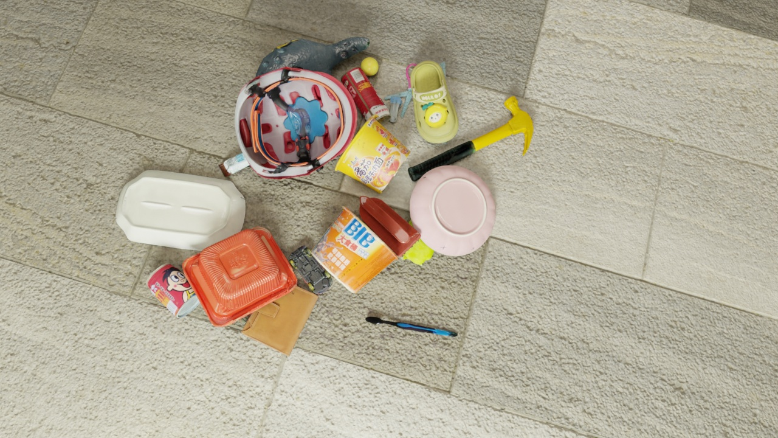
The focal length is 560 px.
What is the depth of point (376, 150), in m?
1.094
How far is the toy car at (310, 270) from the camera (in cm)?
113.1
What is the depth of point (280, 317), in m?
1.091
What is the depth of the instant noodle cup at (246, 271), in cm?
107.9
